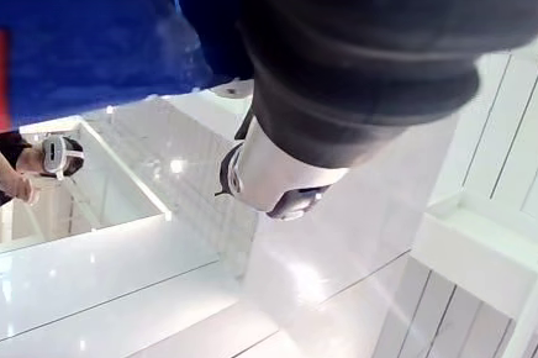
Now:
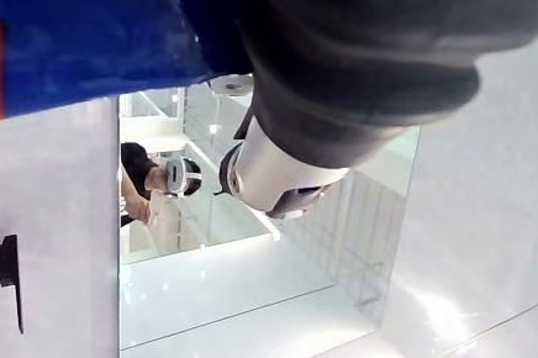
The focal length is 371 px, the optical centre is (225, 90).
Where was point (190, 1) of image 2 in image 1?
on the gripper
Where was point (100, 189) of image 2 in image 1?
out of view
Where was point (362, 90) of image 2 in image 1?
on the gripper
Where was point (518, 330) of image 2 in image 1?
[367, 291]
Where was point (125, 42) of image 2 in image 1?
on the gripper
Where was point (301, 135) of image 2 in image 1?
on the gripper
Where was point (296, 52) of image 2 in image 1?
on the gripper
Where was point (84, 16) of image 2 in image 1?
on the gripper
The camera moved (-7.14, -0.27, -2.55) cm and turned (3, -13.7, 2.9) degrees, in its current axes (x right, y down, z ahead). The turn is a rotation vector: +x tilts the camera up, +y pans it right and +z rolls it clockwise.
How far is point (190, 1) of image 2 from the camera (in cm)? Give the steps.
Same point in image 1: it moves with the camera, so can't triangulate
Depth by eye: about 6.8 cm
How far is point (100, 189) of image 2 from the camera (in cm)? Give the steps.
Same point in image 1: out of view, so can't triangulate
Depth by eye: about 46.7 cm
